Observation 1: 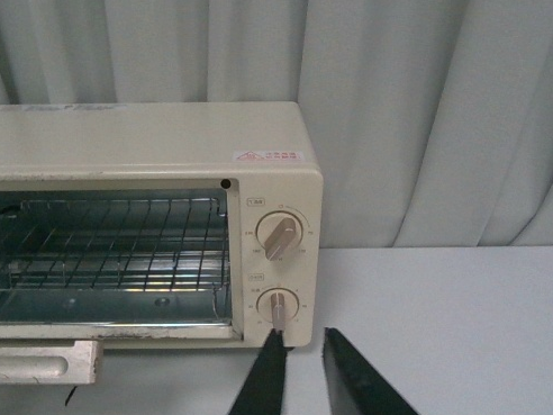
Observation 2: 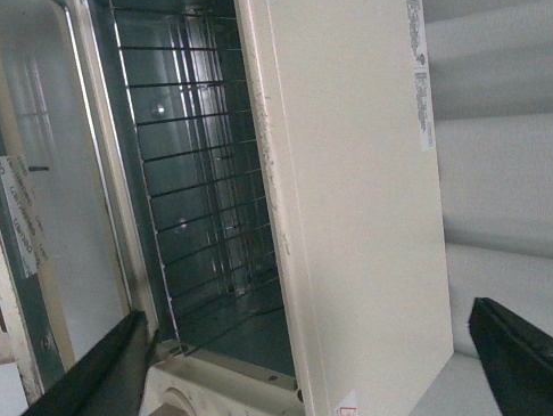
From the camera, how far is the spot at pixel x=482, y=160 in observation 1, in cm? 54.0 centimeters
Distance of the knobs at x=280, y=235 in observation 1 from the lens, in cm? 34.7 centimeters
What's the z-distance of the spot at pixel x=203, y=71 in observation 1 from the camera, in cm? 49.8 centimeters
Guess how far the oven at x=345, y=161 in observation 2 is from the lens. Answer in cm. 26.0 centimeters
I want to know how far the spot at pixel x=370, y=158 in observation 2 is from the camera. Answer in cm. 28.5 centimeters
